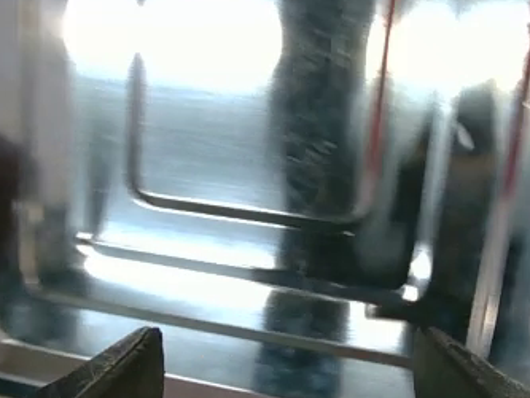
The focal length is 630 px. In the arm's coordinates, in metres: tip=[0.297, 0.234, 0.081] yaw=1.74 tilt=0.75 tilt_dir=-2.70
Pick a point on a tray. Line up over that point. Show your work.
Tray: at (249, 66)
Where the gripper would land: (338, 284)
Offset right in the picture ≈ -0.031 m
Offset up in the picture ≈ 0.074 m
Picture right, in the arm's axes = (cos(yaw), sin(yaw)) = (cos(1.74), sin(1.74)) = (-0.168, 0.986)
Picture up, in the arm's axes = (-sin(yaw), cos(yaw)) = (-0.986, -0.168)
Move = offset right × picture right + offset up × picture up = -0.031 × (-0.168, 0.986) + 0.074 × (-0.986, -0.168) = (-0.068, -0.043) m
Target = tip + move = (0.297, 0.234) + (-0.068, -0.043) = (0.229, 0.191) m
Distance to move = √((-0.068)² + (-0.043)²) = 0.080 m
Already lined up (within 0.02 m)? 0.080 ≥ 0.02, so no
